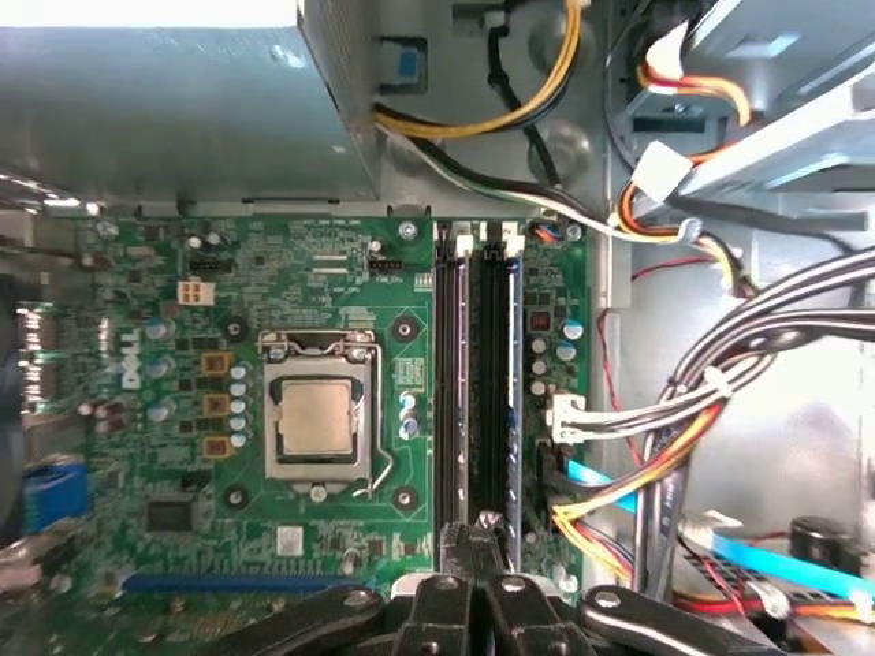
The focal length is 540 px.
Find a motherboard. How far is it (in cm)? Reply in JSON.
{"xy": [302, 392], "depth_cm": 23.4}
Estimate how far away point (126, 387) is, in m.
0.24
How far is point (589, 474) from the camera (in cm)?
20.7
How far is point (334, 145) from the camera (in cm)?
16.8
